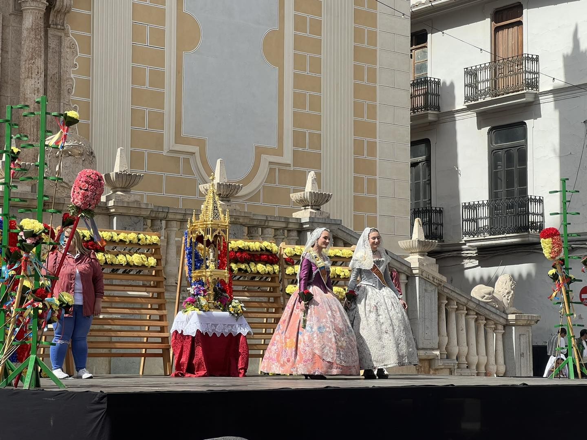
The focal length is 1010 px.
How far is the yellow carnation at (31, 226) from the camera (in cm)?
735.9
